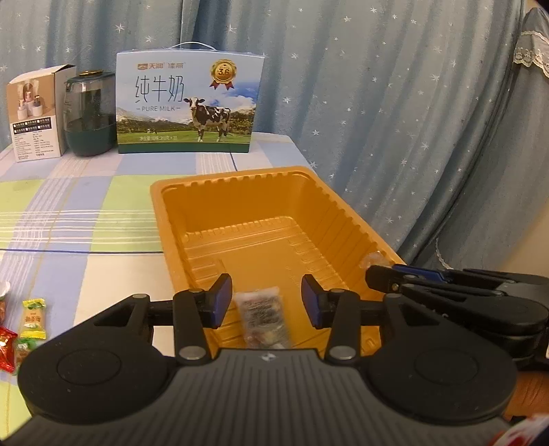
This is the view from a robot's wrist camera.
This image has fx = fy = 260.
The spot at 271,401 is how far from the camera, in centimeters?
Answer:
4.4 centimeters
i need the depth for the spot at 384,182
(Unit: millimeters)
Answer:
1007 millimeters
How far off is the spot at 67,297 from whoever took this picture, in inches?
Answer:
7.9 inches
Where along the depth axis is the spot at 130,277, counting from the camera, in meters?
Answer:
0.247 meters
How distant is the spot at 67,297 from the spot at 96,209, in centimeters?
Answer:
15.2 centimeters
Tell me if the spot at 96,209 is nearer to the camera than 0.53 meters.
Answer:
yes
